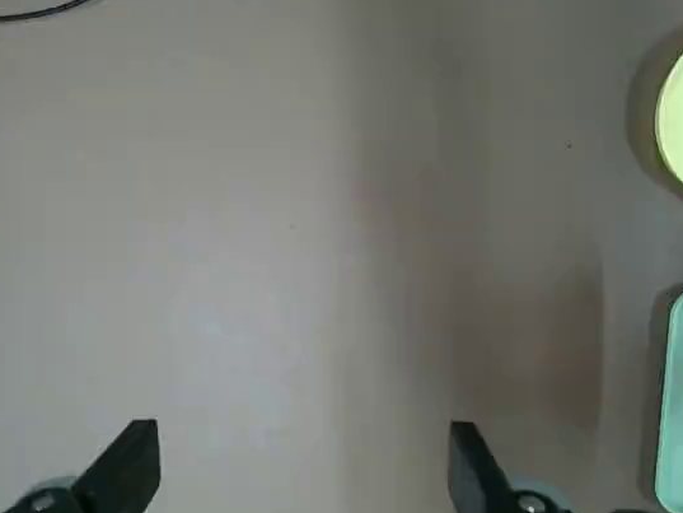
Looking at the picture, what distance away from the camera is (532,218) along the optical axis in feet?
1.730

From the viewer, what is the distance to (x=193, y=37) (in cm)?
50.4

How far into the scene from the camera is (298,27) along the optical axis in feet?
1.652

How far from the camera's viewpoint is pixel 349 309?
537 millimetres

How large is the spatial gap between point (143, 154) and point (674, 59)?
556 millimetres

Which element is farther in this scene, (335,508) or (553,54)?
(335,508)

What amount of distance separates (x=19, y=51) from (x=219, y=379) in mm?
402

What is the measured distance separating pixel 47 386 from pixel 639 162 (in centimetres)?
69.0

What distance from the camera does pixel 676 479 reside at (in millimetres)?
557

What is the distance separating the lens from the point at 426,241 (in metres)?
0.529

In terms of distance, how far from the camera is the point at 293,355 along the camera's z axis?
54.2 cm

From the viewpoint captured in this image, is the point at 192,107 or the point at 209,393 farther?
the point at 209,393

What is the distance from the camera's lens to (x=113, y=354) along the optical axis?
540 millimetres

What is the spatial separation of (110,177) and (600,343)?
0.561 m

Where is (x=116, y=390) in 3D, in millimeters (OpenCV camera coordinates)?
(-254, 151, 545)

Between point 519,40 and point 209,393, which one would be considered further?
point 209,393

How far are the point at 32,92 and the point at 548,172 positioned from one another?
54.6 centimetres

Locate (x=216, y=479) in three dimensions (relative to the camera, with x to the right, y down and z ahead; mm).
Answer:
(-144, 257, 558)

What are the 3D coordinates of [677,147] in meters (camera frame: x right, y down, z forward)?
(0.346, -0.113, 0.514)

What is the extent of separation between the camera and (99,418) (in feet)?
1.800

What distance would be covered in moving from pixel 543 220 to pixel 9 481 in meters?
0.674
